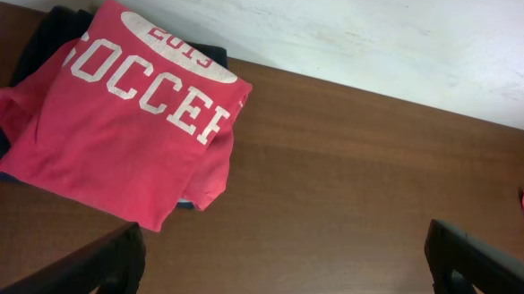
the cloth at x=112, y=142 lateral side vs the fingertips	left
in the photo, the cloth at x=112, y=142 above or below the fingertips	above
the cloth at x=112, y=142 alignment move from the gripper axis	left 0.182 m and down 0.068 m
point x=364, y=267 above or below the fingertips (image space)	below
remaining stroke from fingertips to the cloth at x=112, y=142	0.194 m
